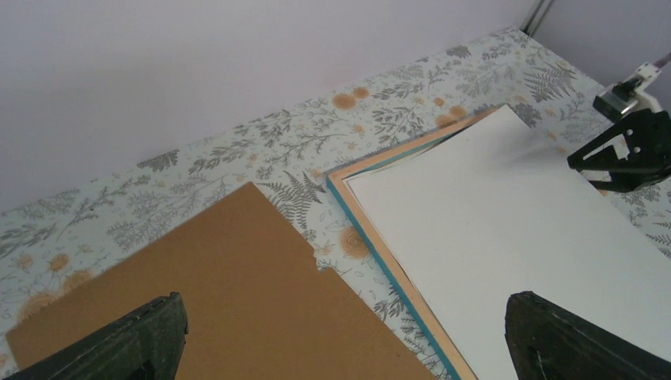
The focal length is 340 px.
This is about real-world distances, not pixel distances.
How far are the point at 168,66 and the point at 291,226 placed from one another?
0.246 meters

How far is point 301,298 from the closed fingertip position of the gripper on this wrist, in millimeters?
320

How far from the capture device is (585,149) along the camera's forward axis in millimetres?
395

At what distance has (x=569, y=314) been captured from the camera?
7.4cm

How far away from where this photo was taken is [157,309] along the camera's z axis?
0.271ft

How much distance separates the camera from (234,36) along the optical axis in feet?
1.399

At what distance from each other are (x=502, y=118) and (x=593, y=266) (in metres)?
0.272

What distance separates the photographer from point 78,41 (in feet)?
1.105

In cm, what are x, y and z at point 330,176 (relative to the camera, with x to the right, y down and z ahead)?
(-0.9, -1.8, 49.2)

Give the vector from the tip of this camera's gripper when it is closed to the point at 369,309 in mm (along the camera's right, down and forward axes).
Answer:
(37, 106, 302)

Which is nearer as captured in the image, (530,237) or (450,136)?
(530,237)

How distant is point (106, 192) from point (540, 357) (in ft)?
1.708

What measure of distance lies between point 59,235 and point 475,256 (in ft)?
1.727

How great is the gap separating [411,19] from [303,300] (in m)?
0.488

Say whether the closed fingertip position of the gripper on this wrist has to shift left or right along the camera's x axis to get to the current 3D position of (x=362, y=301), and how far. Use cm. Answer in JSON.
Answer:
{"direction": "right", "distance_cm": 2.8}

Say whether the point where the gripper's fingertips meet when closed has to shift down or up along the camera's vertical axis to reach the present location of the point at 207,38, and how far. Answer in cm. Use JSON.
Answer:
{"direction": "up", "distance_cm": 21.5}

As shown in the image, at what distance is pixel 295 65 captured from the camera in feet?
1.693

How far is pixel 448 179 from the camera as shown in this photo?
1.704ft

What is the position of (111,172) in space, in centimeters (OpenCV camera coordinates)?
(-31.4, -2.3, 47.4)

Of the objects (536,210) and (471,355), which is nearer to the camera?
(471,355)

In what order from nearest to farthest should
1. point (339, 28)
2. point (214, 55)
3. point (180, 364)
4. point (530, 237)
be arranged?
point (180, 364)
point (214, 55)
point (530, 237)
point (339, 28)

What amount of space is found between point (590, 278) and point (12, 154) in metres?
0.721

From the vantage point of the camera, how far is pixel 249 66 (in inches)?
18.58

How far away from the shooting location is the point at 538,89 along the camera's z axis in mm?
664

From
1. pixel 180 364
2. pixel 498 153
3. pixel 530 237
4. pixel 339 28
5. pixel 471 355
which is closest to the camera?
pixel 180 364

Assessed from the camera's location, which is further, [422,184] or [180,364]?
[422,184]

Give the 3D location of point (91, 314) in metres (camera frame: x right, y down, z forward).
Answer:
(-0.267, 0.137, 0.368)
